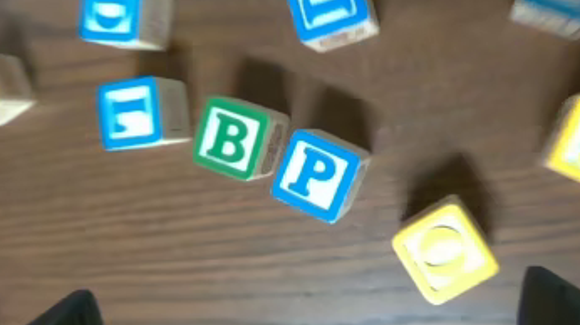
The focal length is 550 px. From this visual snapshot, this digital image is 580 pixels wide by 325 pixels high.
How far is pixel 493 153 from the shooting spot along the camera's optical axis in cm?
22.9

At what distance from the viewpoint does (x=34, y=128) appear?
300 millimetres

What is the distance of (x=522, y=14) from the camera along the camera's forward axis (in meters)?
0.213

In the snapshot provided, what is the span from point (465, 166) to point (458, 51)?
0.050 metres

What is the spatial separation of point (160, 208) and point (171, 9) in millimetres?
101

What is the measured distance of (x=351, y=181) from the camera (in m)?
0.218

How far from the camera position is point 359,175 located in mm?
233

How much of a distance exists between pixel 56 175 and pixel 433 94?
0.665 feet

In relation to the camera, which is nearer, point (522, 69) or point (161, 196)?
point (522, 69)

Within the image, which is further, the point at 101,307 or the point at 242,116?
the point at 101,307

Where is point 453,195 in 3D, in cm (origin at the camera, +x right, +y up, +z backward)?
(7.0, -1.4, -23.3)

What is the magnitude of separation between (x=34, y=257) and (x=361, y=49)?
0.692 feet

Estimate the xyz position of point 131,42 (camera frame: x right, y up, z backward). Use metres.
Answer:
(-0.073, 0.056, -0.249)

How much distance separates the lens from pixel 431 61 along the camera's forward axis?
23.4 centimetres

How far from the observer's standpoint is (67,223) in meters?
0.297

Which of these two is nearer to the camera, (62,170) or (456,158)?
(456,158)

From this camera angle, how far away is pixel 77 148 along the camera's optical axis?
29.2 centimetres

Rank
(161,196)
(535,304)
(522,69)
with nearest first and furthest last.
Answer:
(535,304) < (522,69) < (161,196)

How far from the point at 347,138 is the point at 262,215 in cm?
5.6

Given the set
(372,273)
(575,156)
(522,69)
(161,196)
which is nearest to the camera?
(575,156)

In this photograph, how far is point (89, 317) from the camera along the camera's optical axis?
94 mm

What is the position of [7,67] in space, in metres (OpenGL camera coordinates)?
(-0.151, 0.051, -0.289)

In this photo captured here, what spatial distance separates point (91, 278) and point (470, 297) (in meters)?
0.192
